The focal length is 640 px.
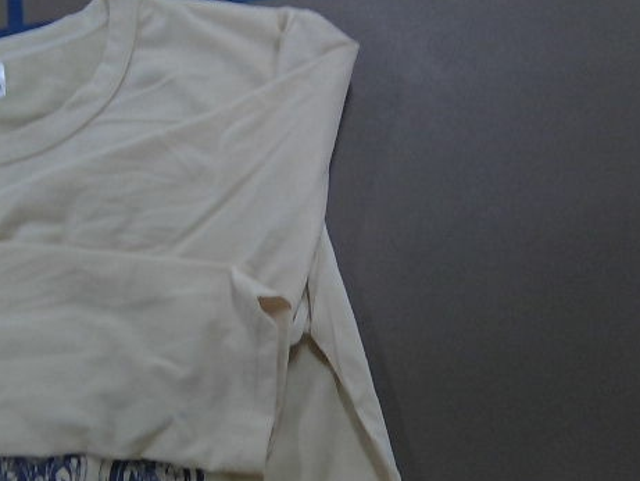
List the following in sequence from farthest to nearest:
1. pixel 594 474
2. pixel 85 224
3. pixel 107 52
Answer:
pixel 107 52 → pixel 85 224 → pixel 594 474

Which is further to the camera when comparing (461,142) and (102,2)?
(102,2)

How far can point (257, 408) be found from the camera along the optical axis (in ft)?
1.052

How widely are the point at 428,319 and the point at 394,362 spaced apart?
0.029m

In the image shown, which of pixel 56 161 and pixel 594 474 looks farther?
pixel 56 161

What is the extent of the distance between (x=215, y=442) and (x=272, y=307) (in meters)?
0.074

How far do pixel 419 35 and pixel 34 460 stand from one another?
0.316m

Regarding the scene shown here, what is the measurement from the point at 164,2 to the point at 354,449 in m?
0.280

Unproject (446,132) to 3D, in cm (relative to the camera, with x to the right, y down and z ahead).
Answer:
(7.0, -6.0, 36.7)

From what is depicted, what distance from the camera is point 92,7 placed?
392 mm

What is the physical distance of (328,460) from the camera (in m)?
0.313

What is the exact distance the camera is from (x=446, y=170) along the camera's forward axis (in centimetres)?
36.1

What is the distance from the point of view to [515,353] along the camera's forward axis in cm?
33.0

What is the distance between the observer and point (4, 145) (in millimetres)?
367

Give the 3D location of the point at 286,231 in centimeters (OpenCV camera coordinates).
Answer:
(-1.8, -0.5, 35.0)

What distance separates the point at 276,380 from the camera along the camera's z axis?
32.5cm

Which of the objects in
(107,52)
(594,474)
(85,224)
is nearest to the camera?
(594,474)

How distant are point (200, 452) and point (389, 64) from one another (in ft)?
0.787

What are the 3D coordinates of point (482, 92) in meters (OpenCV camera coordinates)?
(0.091, -0.083, 0.374)

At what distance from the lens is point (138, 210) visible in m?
0.354

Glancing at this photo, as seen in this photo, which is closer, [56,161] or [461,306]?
[461,306]

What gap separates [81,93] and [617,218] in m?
0.308

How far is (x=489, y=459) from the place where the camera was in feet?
1.030
